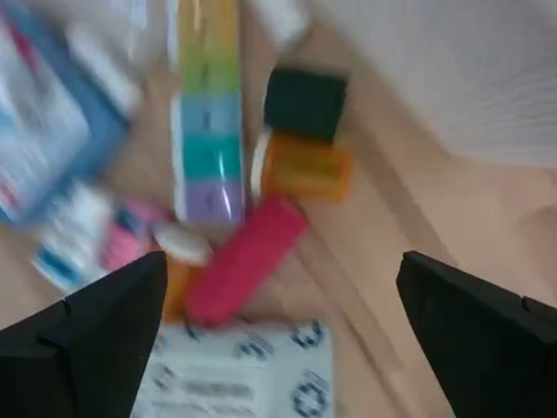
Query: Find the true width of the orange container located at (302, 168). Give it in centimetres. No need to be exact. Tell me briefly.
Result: The orange container located at (302, 168) is approximately 4 cm in width.
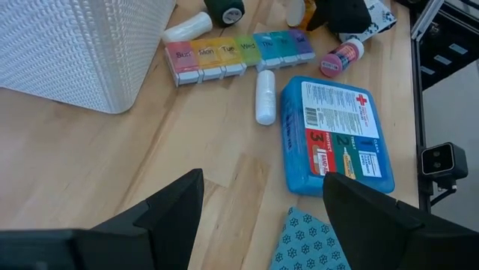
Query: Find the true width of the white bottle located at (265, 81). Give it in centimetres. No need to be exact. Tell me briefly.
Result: The white bottle located at (265, 81) is approximately 3 cm in width.
